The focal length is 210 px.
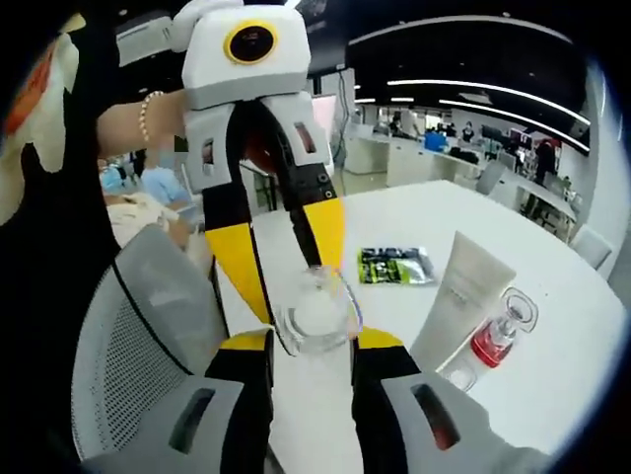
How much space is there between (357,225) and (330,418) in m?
0.46

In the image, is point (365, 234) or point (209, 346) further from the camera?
point (365, 234)

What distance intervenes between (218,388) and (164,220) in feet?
2.79

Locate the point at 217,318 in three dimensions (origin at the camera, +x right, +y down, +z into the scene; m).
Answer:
(-0.159, 0.133, 0.309)

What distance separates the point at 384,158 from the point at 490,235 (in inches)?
143.48

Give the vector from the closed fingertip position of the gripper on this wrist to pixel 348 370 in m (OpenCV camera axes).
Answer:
(0.035, 0.109, 0.094)

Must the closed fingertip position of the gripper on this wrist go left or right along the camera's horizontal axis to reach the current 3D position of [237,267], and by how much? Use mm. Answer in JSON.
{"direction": "left", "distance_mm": 45}

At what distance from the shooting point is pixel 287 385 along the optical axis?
8.17 inches

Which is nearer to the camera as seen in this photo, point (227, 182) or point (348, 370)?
point (227, 182)

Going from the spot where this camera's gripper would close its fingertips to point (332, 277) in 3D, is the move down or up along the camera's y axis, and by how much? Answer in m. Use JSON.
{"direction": "up", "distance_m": 0.038}

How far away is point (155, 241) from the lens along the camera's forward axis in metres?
0.25

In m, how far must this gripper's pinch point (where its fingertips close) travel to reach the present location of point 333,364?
0.15

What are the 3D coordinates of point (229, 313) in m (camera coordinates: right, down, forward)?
(-0.135, 0.122, 0.309)

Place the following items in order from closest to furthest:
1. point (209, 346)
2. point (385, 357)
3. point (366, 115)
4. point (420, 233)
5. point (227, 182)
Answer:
point (385, 357)
point (227, 182)
point (209, 346)
point (420, 233)
point (366, 115)

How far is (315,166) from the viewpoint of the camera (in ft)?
0.36

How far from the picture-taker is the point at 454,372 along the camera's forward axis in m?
0.10

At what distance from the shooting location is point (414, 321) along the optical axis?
0.28 meters

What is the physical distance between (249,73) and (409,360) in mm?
163

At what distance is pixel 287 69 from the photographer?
0.307ft

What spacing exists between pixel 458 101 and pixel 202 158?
5.77 metres

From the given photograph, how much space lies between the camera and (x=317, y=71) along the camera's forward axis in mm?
502

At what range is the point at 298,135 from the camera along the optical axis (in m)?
0.11

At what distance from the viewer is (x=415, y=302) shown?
310 millimetres

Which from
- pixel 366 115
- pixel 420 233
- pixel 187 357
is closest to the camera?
pixel 187 357

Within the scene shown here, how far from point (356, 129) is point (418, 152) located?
157.3 cm

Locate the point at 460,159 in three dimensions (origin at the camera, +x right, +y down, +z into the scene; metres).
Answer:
(1.770, -0.944, 1.891)

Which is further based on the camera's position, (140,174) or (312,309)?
(140,174)
